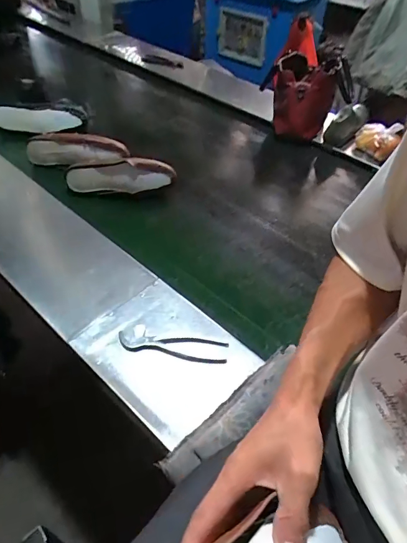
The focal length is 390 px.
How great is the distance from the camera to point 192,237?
95.5cm

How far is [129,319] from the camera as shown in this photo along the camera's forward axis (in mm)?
743

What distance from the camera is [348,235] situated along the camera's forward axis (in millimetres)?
436

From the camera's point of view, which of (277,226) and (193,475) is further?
(277,226)

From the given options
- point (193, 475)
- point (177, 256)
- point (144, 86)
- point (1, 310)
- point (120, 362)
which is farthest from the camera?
point (144, 86)

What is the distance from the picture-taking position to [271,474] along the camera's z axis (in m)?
0.320

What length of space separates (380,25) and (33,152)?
1.519 meters

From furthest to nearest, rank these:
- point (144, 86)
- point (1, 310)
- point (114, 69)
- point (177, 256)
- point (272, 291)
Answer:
point (144, 86)
point (114, 69)
point (1, 310)
point (177, 256)
point (272, 291)

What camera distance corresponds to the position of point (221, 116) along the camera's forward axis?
1.475 metres

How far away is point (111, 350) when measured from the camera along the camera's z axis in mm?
686

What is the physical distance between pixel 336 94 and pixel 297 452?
128.6 centimetres

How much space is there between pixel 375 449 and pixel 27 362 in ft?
3.077

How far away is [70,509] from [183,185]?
2.987ft

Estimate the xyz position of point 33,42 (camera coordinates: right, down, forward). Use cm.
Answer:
(-81.2, -109.4, 187.1)

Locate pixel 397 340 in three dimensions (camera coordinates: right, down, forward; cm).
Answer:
(16.4, 5.8, 33.0)

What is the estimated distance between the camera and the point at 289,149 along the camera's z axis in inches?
48.83

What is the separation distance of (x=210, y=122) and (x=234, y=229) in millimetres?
650

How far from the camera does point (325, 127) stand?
1323 millimetres

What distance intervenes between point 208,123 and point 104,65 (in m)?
0.474

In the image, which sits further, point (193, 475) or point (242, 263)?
point (242, 263)

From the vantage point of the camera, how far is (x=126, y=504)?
109.7cm

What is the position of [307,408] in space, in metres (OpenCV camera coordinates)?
(0.094, 0.124, 0.355)

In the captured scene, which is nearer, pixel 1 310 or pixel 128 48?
pixel 1 310
